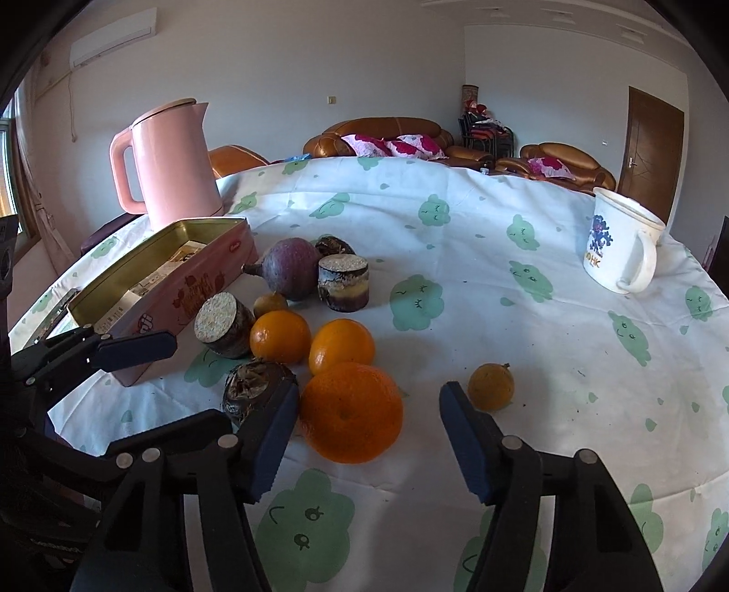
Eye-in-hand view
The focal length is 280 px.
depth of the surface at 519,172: 2545 mm
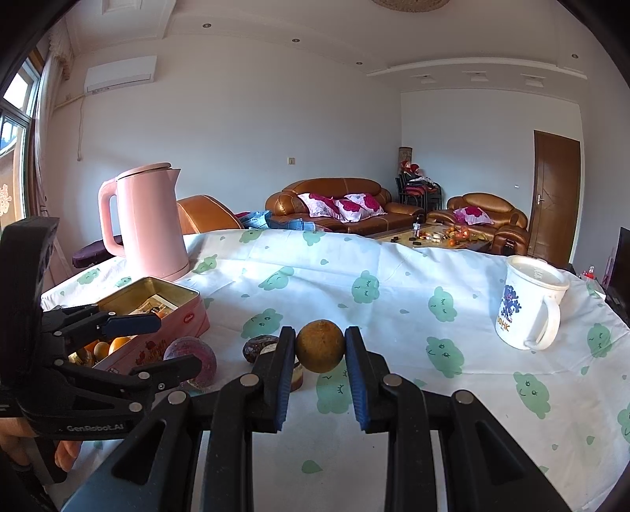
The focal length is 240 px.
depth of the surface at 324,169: 3161 mm
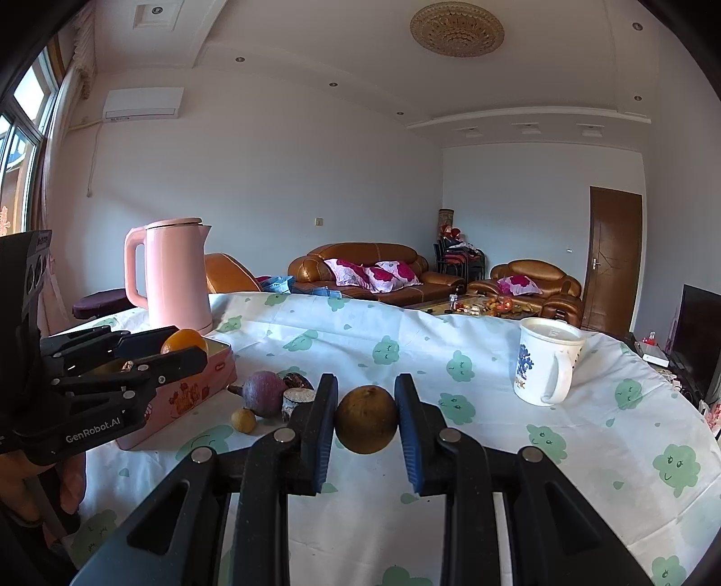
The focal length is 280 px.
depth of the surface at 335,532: 142 mm
